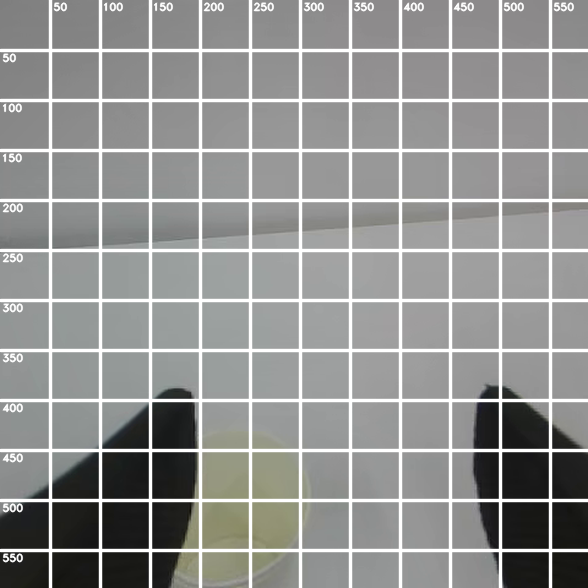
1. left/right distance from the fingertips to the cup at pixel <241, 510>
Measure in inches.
That's 1.8 in to the left.
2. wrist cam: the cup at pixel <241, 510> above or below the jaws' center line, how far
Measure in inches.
Around 6.1 in down, I think.
